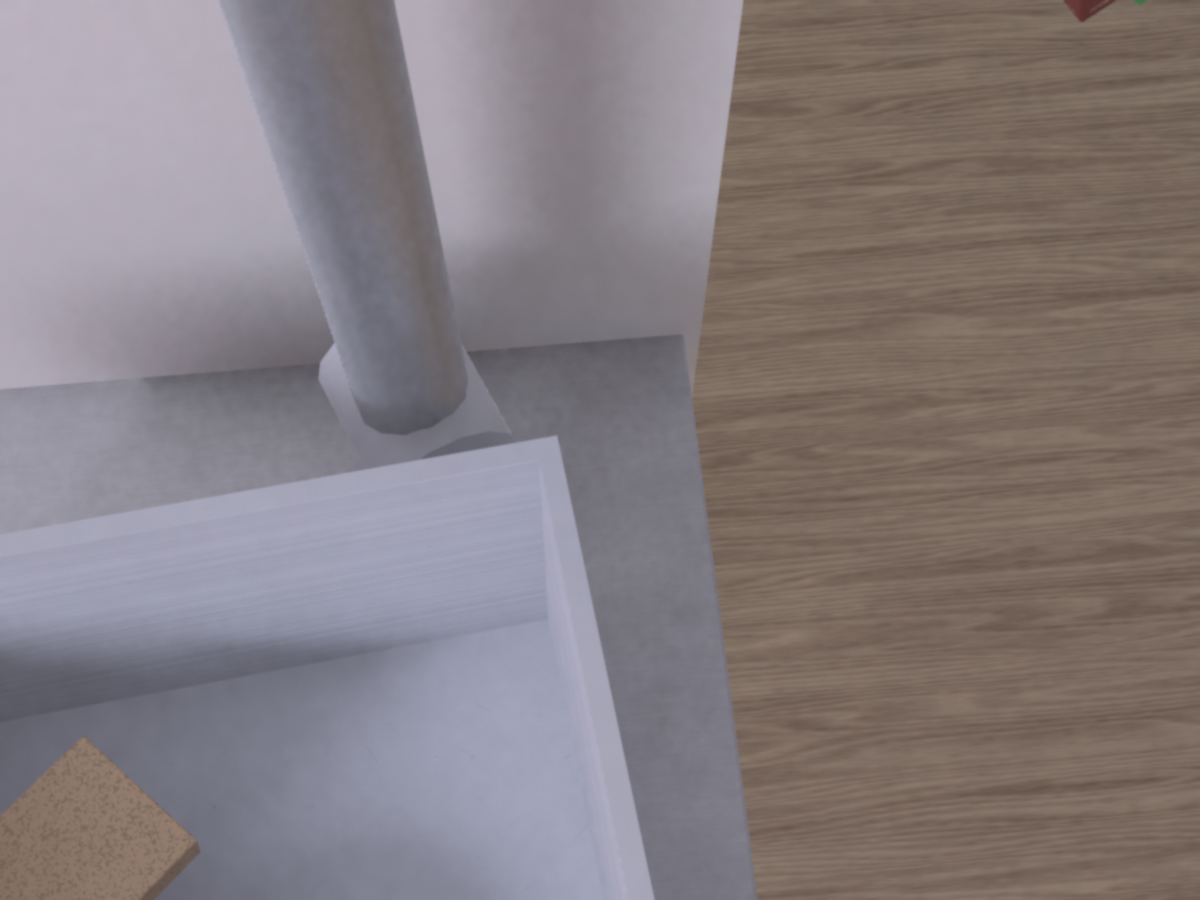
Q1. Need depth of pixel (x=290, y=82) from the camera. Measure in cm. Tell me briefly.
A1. Depth: 57.5 cm.

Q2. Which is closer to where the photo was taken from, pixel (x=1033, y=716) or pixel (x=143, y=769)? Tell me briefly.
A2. Looks like pixel (x=143, y=769).

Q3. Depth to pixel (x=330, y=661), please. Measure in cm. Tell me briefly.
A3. It's about 94.9 cm away.

